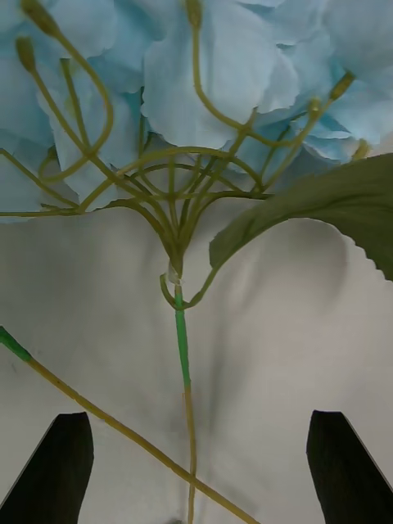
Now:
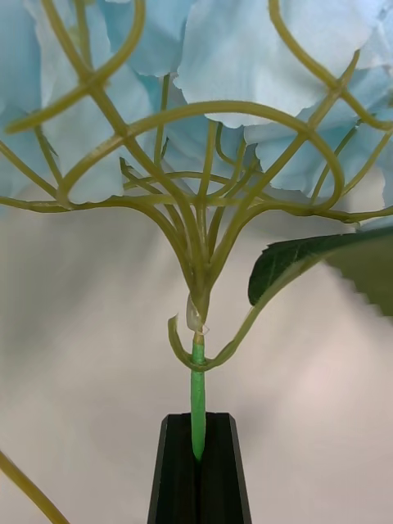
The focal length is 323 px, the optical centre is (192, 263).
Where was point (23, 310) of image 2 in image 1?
[57, 319]
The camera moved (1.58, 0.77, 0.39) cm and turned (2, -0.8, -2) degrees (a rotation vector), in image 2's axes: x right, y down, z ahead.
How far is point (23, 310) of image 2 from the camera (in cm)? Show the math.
Same point in image 1: (57, 319)
Lens distortion: small
Without the rotation = (57, 319) rotated by (-2, 0.8, 2) degrees = (59, 326)
Parallax in x = 59 - 23 = 36 px
Pixels from centre = 59 - 192 = -133 px
Depth = (focal length · move right - pixels from centre · move ahead) / parallax = (323 · 1.58 - (-133) · 0.39) / 36 = (510.34 - (-51.87)) / 36 = 562.21 / 36 = 15.6 cm
